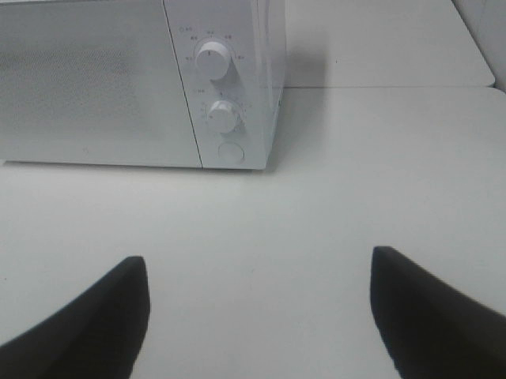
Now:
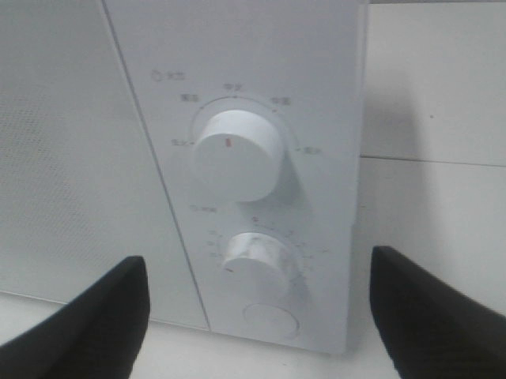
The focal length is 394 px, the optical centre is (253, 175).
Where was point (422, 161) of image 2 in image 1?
[325, 87]
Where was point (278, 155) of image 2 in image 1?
[228, 59]
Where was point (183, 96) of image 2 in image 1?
[191, 37]
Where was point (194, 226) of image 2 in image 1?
[194, 100]
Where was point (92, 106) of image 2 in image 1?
[152, 43]
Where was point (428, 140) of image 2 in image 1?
[331, 76]
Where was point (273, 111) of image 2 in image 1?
[225, 42]
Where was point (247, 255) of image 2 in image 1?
[218, 108]
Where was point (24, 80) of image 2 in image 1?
[123, 32]
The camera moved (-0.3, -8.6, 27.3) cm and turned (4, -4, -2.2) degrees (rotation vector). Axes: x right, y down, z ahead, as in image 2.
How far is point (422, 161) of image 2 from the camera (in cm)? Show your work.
In image 1: (325, 87)
Lens distortion: small
Corrected for the turn = (325, 87) rotated by (-4, 4, 2.2) degrees = (356, 118)
Disparity in x = 356 − 422 = -66 px
Pixels from centre = 356 − 253 = 103 px
Depth = (focal length × move right − pixels from centre × move ahead) ÷ disparity = (394 × (-0.3) − 103 × 27.3) ÷ (-66) = (-118.2 − 2811.9) ÷ (-66) = -2930.1 ÷ (-66) = 44.4 cm
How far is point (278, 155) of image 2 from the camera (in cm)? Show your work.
In image 1: (228, 59)
Lens distortion: small
Corrected for the turn = (228, 59) rotated by (-4, 4, 2.2) degrees = (260, 88)
Disparity in y = 88 − 155 = -67 px
Pixels from centre = 88 − 175 = -87 px
Depth = (focal length × move down − pixels from centre × move ahead) ÷ disparity = (394 × (-8.6) − (-87) × 27.3) ÷ (-67) = (-3388.4 − (-2375.1)) ÷ (-67) = -1013.3 ÷ (-67) = 15.1 cm
